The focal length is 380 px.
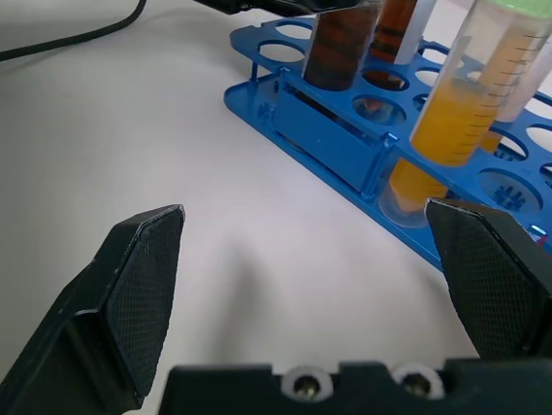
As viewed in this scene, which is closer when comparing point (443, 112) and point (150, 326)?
point (150, 326)

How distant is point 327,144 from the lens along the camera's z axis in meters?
0.203

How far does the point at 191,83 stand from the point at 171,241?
19.1 centimetres

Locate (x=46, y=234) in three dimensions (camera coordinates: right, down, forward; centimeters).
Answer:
(-9.6, 1.1, 15.9)

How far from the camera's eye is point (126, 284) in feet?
0.223

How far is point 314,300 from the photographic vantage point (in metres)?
0.159

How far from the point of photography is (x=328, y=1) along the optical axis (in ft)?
0.516

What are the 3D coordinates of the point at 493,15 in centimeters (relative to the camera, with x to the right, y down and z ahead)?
(7.4, -6.6, 13.1)

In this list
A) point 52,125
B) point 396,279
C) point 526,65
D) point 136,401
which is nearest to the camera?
point 136,401

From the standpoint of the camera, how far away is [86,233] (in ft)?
0.532

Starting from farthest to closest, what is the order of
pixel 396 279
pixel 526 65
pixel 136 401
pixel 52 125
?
pixel 52 125, pixel 396 279, pixel 526 65, pixel 136 401

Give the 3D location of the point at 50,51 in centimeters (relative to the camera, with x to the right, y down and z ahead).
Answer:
(-15.1, -10.4, 25.5)

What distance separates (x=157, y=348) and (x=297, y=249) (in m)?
0.103

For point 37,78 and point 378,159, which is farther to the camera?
point 37,78

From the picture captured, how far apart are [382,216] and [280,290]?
0.232 ft

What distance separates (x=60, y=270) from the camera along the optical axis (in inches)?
5.85

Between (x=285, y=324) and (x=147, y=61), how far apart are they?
21.0 cm

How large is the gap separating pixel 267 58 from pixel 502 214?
0.163 metres

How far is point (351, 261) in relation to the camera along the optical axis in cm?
17.7

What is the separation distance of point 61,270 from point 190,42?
8.38 inches

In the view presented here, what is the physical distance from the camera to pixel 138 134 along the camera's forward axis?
213 millimetres

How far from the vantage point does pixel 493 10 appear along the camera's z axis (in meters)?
0.130

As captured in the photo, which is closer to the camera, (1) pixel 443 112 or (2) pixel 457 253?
(2) pixel 457 253
